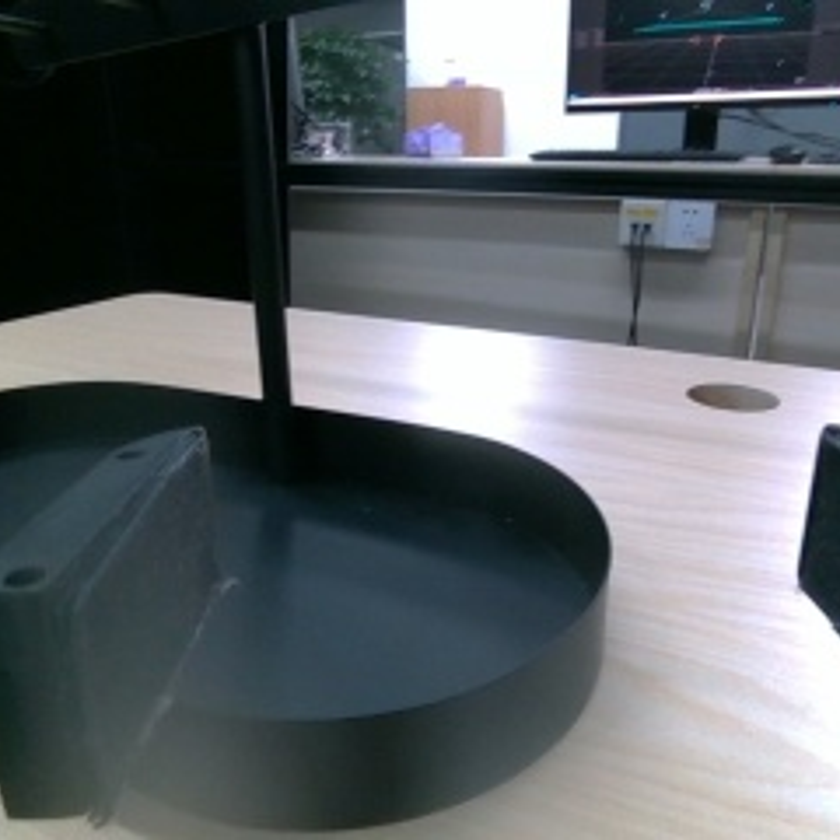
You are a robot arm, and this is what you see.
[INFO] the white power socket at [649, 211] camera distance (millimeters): 1373
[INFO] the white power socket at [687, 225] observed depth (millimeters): 1356
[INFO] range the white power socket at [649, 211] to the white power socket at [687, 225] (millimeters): 73
